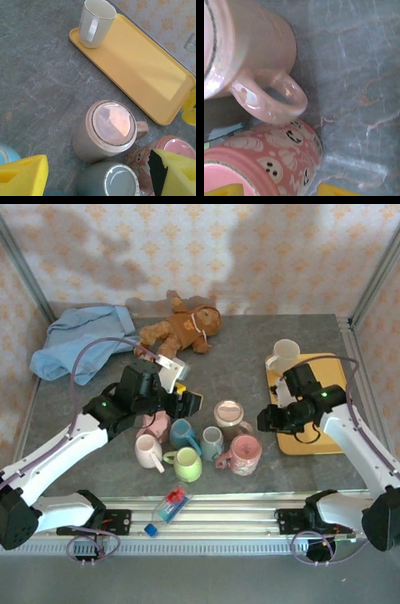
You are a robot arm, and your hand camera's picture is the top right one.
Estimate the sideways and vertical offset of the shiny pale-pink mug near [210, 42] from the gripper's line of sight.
42 mm left, 59 mm up.

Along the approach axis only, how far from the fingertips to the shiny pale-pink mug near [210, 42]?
60 mm.

